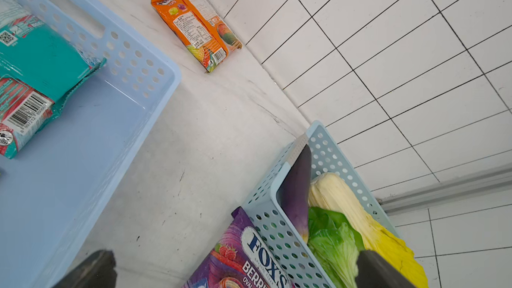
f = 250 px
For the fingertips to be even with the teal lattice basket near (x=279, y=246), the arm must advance 165 mm.
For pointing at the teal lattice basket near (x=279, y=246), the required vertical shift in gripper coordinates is down.
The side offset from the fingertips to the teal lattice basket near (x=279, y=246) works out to 56 mm to the right.
